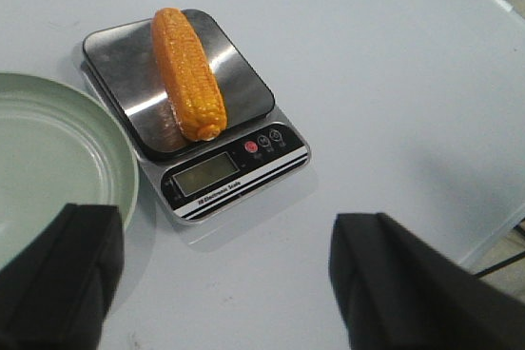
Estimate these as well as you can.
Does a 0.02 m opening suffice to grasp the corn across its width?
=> No
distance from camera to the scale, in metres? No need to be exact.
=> 0.38 m
